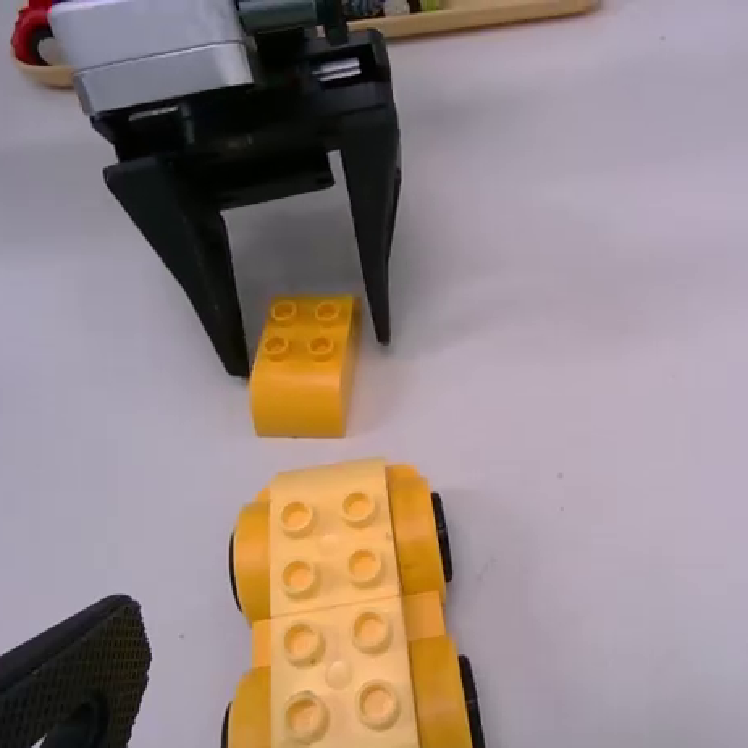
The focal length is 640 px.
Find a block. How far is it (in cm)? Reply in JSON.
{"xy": [301, 383], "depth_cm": 21.6}
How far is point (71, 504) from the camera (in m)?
0.215
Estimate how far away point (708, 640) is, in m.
0.182
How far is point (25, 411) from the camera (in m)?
0.239
